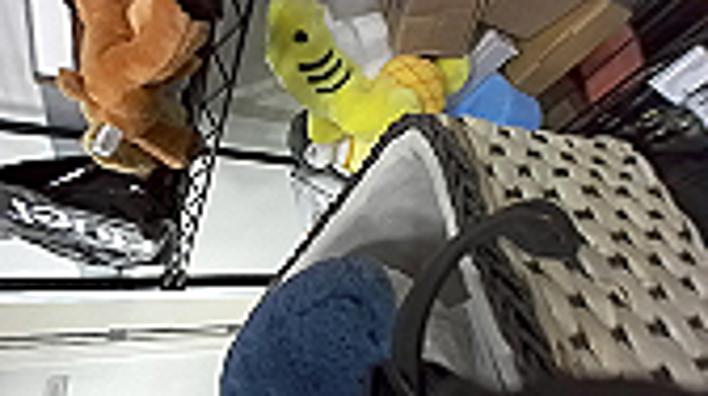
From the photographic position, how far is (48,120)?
75.7cm

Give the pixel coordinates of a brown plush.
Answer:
[128, 73]

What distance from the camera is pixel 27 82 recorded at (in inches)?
26.87
